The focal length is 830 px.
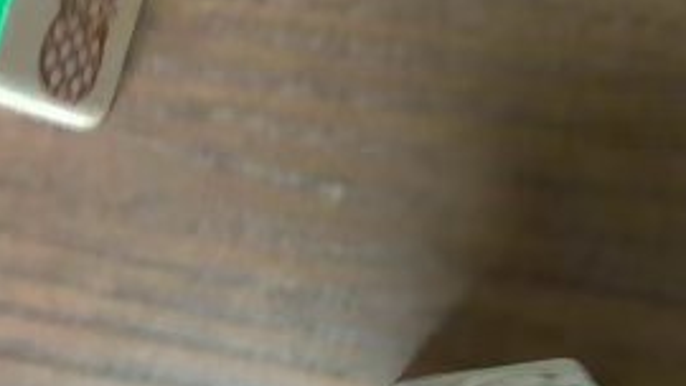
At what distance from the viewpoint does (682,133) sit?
12.0 centimetres

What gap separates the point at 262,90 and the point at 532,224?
1.81 inches

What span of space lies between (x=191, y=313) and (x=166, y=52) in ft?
0.132

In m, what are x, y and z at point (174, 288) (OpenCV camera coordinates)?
(-0.025, 0.015, 0.134)

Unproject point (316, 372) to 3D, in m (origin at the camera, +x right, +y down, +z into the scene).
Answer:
(-0.004, 0.028, 0.128)

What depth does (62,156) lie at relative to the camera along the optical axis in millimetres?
138

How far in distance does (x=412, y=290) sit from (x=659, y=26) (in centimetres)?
5.5

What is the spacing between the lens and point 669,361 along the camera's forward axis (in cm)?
11.8

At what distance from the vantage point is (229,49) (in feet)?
0.442

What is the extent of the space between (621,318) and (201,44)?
0.251ft

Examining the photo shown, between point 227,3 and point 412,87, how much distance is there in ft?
0.102

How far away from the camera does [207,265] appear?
0.436 ft

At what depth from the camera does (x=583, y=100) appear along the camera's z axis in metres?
0.124

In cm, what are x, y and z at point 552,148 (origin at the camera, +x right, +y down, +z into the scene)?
(3.2, -0.7, 12.4)

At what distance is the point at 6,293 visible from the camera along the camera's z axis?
139 mm

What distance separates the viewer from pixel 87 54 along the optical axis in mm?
127

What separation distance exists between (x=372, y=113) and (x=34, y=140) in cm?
5.2

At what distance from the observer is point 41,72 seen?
118 mm
